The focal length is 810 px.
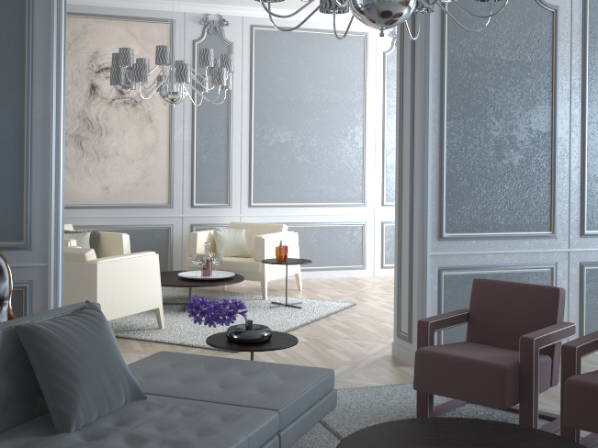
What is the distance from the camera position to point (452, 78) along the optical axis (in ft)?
15.7

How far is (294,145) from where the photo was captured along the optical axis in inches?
328

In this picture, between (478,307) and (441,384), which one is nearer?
(441,384)

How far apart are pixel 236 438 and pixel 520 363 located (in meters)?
1.53

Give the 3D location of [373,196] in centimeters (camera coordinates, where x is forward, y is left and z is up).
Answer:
(865, -79, 29)

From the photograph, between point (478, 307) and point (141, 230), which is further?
point (141, 230)

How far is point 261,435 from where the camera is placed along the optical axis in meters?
2.59

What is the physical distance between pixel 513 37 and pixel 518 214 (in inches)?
42.6

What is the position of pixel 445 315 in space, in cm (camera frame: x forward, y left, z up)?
(394, -70, -43)

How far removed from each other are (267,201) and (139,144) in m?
1.42

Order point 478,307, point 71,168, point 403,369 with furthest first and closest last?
point 71,168 > point 403,369 > point 478,307

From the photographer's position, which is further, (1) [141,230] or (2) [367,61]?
(2) [367,61]

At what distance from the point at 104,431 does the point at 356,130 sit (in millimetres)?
6357

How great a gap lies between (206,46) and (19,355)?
19.0ft

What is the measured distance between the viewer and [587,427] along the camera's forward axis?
3.15m

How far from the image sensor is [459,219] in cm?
486

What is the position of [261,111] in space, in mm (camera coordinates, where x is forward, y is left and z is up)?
(8178, 381, 1139)

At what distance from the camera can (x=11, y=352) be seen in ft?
8.28

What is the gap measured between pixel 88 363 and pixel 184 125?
554 cm

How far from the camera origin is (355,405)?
13.2 ft

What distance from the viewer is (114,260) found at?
5.35 m

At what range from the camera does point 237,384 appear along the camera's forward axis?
10.0 feet

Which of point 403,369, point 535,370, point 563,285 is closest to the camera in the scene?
point 535,370
